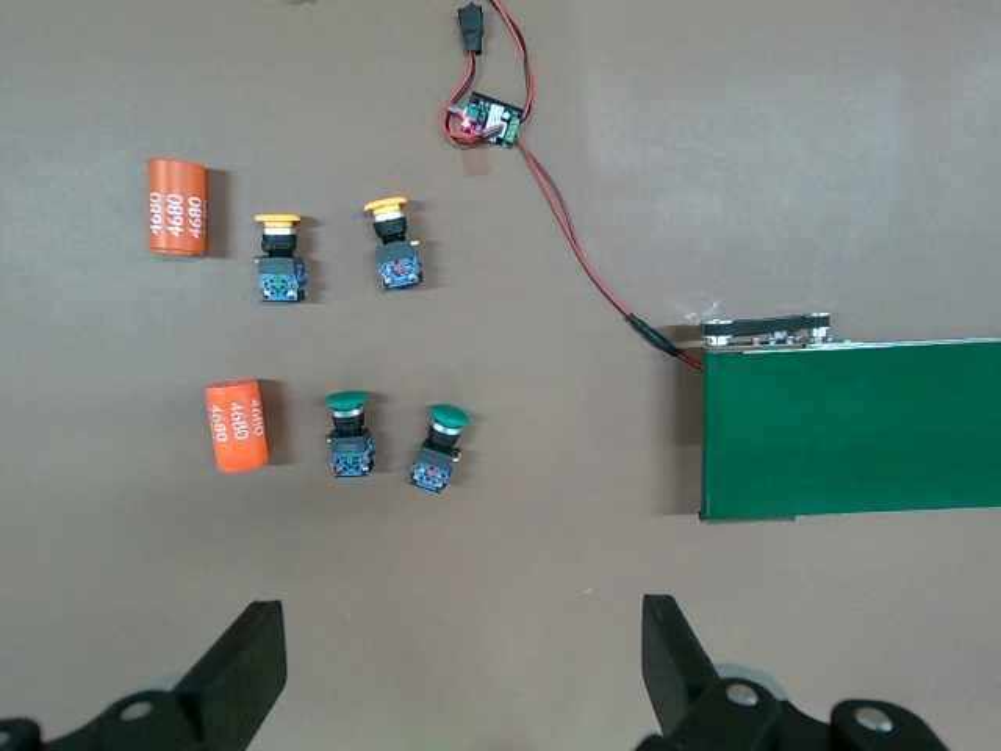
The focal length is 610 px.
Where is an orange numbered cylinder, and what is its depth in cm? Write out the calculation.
Location: (235, 406)
Endpoints: (231, 380), (244, 470)
Size in pixels = √((244 - 231)² + (470 - 380)²) = 91 px
Physical size ≈ 8.4 cm
Distance from the camera = focal length · physical size / size in pixels = 610 · 8.4 / 91 = 56.3 cm
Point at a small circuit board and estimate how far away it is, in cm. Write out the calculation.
Location: (491, 116)
Endpoints: (464, 111), (517, 129)
Size in pixels = √((517 - 464)² + (129 - 111)²) = 56 px
Physical size ≈ 5.0 cm
Distance from the camera = focal length · physical size / size in pixels = 610 · 5.0 / 56 = 54.5 cm
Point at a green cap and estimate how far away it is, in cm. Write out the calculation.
Location: (446, 415)
Endpoints: (431, 407), (466, 424)
Size in pixels = √((466 - 431)² + (424 - 407)²) = 39 px
Physical size ≈ 3.8 cm
Distance from the camera = focal length · physical size / size in pixels = 610 · 3.8 / 39 = 59.4 cm
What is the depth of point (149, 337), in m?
0.582
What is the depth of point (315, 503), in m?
0.611
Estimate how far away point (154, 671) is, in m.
0.643
